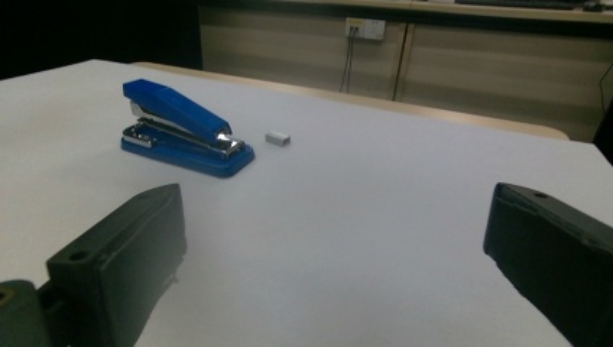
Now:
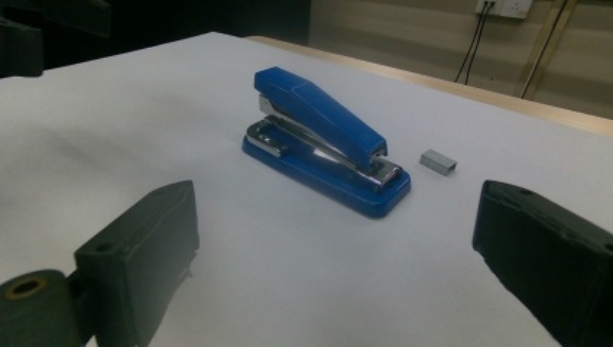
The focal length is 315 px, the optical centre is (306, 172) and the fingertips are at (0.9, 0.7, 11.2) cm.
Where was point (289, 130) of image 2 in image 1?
[159, 127]
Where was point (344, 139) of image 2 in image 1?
[195, 124]
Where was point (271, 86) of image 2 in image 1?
[138, 93]
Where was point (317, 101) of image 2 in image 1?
[174, 100]
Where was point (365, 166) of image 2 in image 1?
[213, 142]
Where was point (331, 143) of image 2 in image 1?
[186, 128]
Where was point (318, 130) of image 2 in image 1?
[176, 121]
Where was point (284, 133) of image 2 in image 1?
[153, 129]
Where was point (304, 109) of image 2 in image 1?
[163, 106]
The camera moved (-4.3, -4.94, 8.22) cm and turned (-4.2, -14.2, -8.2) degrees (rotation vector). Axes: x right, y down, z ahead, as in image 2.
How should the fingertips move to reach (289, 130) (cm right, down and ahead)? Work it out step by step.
In image 1: (159, 127)
Lens distortion: small
With the camera's turn undone = (159, 127) rotated by (4.2, 14.2, 8.2) degrees = (253, 93)
Shift in y = 93 - 130 = -37 px
Pixels from centre = 93 - 172 = -79 px
Depth = (focal length * move down - pixels from centre * move ahead) / shift = (315 * (-4.94) - (-79) * 8.22) / (-37) = (-1556.1 - (-649.38)) / (-37) = -906.72 / (-37) = 24.5 cm
Right of the camera = (x - centre x) * depth / focal length = (289 - 306) * 24.5 / 315 = -1.3 cm
Down from the camera = (y - centre y) * depth / focal length = (130 - 172) * 24.5 / 315 = -3.3 cm
Offset = (right, down, depth) - fingertips = (-1.3, -3.3, 24.5) - (0.9, 0.7, 11.2) = (-2.2, -4.0, 13.3) cm
Would closing now pinch that exact spot? no
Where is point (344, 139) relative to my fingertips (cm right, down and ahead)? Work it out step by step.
In image 1: (195, 124)
Lens distortion: small
With the camera's turn undone = (195, 124) rotated by (4.2, 14.2, 8.2) degrees = (285, 94)
Shift in x = 285 - 344 = -59 px
Pixels from centre = 285 - 306 = -21 px
Depth = (focal length * move right - pixels from centre * move ahead) / shift = (315 * (-4.3) - (-21) * 8.22) / (-59) = (-1354.5 - (-172.62)) / (-59) = -1181.88 / (-59) = 20.0 cm
Right of the camera = (x - centre x) * depth / focal length = (344 - 306) * 20.0 / 315 = 2.4 cm
Down from the camera = (y - centre y) * depth / focal length = (139 - 172) * 20.0 / 315 = -2.1 cm
Offset = (right, down, depth) - fingertips = (2.4, -2.1, 20.0) - (0.9, 0.7, 11.2) = (1.5, -2.8, 8.8) cm
Would closing now pinch that exact spot? no
